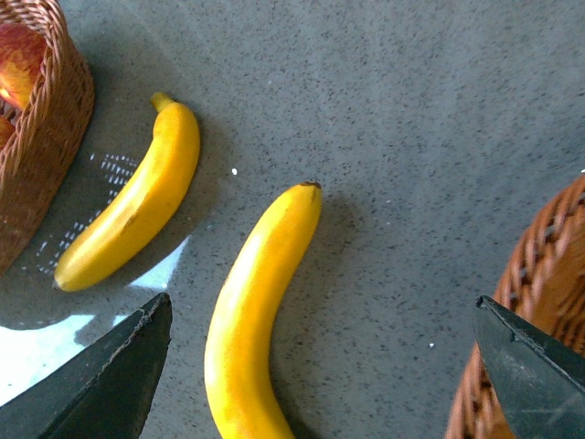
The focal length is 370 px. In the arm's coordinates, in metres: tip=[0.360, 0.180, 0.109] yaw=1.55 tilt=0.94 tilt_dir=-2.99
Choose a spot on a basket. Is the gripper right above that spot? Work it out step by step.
Basket: pixel (37, 155)
Spot straight below the gripper: (355, 347)
Offset right in the picture ≈ -0.250 m
Offset up in the picture ≈ 0.146 m
Picture right, in the arm's axes = (cos(yaw), sin(yaw)) = (cos(1.55), sin(1.55)) = (0.021, 1.000)
Picture up, in the arm's axes = (-sin(yaw), cos(yaw)) = (-1.000, 0.021)
Move = offset right × picture right + offset up × picture up = -0.250 × (0.021, 1.000) + 0.146 × (-1.000, 0.021) = (-0.151, -0.247) m
Goal = tip + move = (0.360, 0.180) + (-0.151, -0.247) = (0.209, -0.067) m
Length of the move = √((-0.151)² + (-0.247)²) = 0.289 m
Lined up (within 0.02 m)? 0.289 ≥ 0.02, so no
